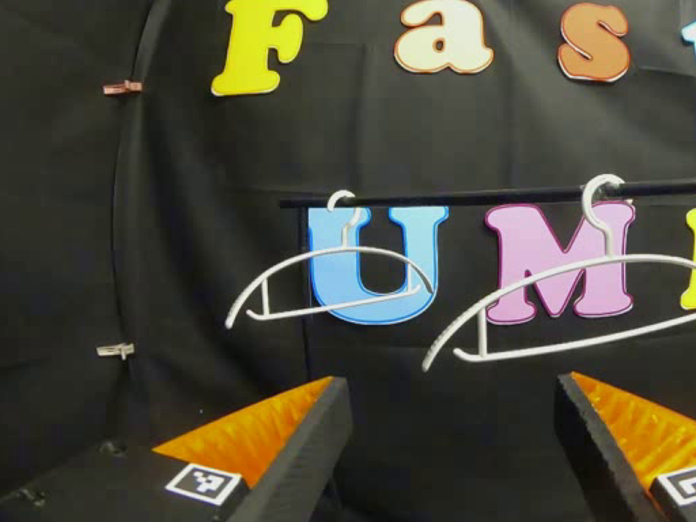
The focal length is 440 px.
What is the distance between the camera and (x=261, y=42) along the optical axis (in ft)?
3.11

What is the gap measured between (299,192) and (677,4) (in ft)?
3.97

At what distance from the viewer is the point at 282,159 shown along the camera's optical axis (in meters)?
0.97

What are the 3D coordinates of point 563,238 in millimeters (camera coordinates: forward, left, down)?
(876, -473, -44)

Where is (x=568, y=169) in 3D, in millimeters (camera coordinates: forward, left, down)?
(882, -505, -229)

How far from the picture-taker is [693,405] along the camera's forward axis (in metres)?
0.85

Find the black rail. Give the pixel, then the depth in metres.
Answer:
[631,188], 0.352 metres

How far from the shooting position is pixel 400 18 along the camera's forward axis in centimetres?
90.3

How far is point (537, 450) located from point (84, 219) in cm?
123.5

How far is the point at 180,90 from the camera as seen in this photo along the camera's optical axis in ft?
3.24

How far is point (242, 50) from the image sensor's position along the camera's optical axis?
957mm

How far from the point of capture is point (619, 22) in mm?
799

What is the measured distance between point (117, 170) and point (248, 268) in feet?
1.46

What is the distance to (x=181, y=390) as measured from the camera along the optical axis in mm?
1049

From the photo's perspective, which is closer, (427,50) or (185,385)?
(427,50)

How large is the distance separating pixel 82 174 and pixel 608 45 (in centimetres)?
135.7
